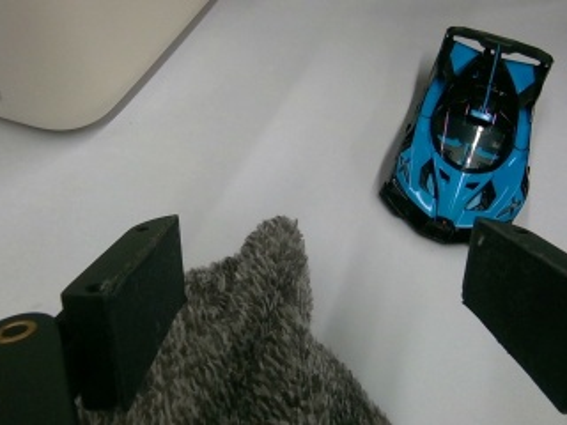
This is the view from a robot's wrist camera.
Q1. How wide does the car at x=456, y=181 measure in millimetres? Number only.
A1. 66

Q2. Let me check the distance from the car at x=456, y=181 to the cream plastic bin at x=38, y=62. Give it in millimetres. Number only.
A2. 206

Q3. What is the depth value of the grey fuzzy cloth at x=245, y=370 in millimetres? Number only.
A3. 116

